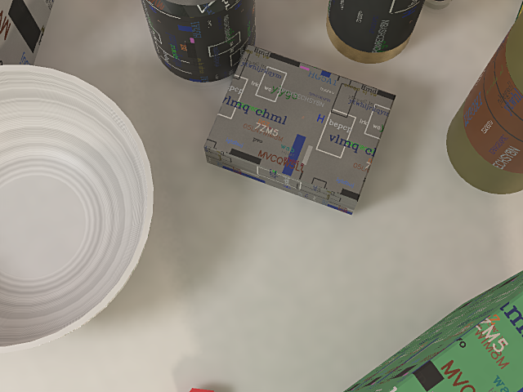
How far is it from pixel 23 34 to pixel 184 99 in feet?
0.323

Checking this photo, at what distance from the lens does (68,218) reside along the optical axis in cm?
43.7

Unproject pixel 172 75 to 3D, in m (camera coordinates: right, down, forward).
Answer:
(-0.053, -0.072, 0.465)

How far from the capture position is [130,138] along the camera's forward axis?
40.4 cm

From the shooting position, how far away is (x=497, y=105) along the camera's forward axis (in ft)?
1.192

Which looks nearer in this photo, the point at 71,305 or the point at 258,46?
the point at 71,305

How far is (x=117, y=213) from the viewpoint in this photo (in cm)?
43.0

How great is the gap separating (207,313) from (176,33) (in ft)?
0.497

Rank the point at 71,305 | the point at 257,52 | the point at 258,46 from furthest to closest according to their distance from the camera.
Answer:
the point at 258,46, the point at 257,52, the point at 71,305

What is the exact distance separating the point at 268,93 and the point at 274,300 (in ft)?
0.377

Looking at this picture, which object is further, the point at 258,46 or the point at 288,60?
the point at 258,46

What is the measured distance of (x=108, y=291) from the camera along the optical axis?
0.398 m

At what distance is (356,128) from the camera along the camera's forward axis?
1.394 ft

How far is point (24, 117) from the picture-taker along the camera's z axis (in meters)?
0.435

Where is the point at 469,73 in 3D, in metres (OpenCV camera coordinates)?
(0.125, -0.074, 0.465)

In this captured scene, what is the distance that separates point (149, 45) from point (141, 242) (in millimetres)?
146

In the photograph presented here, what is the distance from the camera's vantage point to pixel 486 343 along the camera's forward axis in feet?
0.719

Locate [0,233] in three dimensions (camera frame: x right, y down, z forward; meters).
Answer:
(-0.147, 0.021, 0.435)

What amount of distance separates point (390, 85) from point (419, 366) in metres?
0.268

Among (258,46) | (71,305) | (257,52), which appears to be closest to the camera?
(71,305)

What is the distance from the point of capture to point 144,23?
47.5 centimetres

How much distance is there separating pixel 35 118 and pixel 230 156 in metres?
0.113
